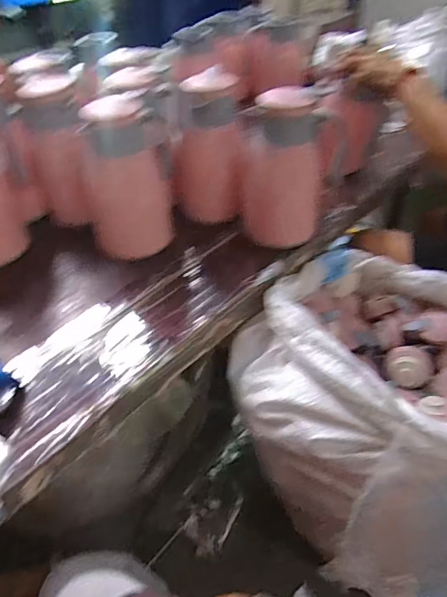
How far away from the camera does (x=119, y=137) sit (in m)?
0.743

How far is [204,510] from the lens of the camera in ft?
3.531

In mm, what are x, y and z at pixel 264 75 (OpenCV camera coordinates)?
(130, -701, 1343)

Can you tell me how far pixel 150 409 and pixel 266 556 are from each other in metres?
0.455

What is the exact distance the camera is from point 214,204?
2.739ft

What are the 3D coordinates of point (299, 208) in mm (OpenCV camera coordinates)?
(136, -162, 768)

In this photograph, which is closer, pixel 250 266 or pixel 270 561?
pixel 250 266

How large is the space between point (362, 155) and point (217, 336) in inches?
21.39

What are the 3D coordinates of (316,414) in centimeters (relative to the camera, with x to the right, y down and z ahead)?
(12.8, 15.9, 59.0)

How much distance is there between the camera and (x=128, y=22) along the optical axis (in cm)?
244.3

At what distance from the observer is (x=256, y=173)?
758mm

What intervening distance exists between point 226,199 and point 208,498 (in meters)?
0.750

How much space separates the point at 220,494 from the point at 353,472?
24.12 inches

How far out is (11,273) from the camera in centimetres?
84.5

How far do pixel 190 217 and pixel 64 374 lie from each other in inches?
16.36

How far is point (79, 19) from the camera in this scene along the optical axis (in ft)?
7.352

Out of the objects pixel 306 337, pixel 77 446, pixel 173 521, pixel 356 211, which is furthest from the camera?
pixel 173 521

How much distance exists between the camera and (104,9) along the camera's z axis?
2.339 m

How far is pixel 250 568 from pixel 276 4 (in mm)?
1669

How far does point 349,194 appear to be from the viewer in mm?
921

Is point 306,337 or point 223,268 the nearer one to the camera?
point 306,337

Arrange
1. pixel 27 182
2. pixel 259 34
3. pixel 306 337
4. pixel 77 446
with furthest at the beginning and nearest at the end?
pixel 259 34 → pixel 27 182 → pixel 306 337 → pixel 77 446
